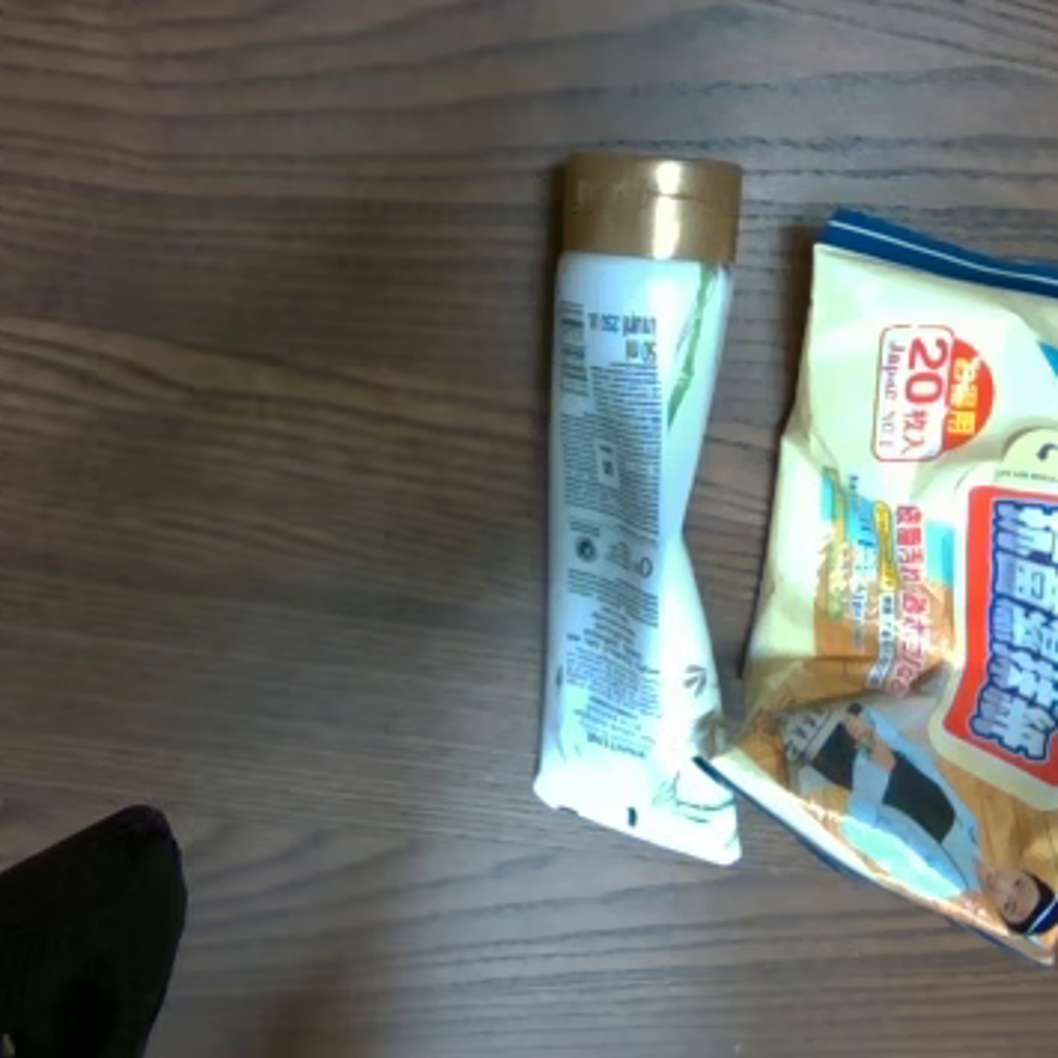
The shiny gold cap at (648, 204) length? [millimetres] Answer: 45
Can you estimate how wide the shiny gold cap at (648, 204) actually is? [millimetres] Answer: 24
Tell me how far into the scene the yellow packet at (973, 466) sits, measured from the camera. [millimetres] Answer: 277
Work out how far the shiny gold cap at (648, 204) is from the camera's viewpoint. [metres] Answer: 0.244
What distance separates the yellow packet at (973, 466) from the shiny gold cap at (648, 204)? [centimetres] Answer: 11.7
